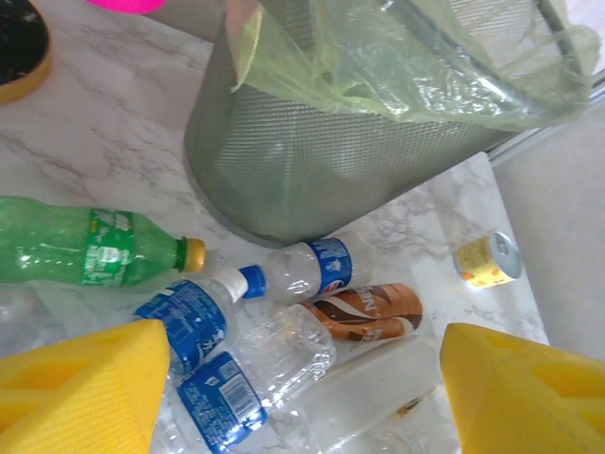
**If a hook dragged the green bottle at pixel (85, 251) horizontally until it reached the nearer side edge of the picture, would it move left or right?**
Left

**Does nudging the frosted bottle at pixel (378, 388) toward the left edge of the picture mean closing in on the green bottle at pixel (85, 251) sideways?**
Yes

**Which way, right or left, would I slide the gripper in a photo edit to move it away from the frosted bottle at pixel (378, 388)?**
Left

